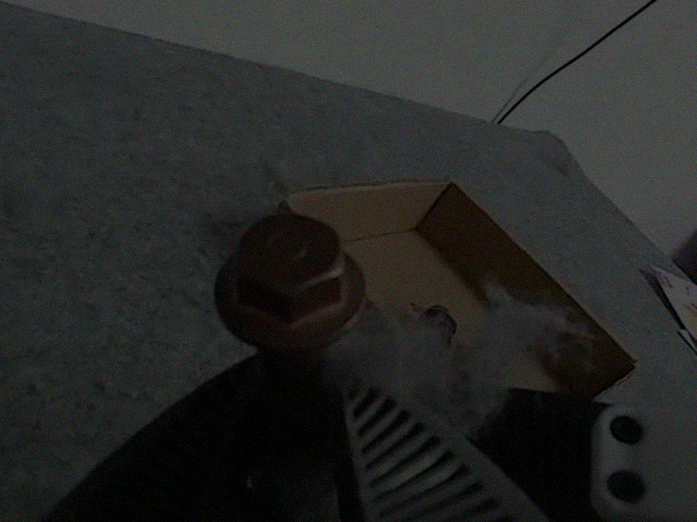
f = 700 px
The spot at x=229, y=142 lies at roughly 43.9 cm from the camera.
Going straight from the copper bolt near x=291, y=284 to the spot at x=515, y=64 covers 73.6 cm.
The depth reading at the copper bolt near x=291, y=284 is 9.7 cm.
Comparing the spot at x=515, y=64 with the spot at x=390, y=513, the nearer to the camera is the spot at x=390, y=513.
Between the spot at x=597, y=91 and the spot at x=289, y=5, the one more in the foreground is the spot at x=289, y=5.
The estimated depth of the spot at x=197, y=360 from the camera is 29.1 cm.
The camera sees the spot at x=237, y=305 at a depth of 10.4 cm.
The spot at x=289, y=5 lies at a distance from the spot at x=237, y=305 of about 52.9 cm.
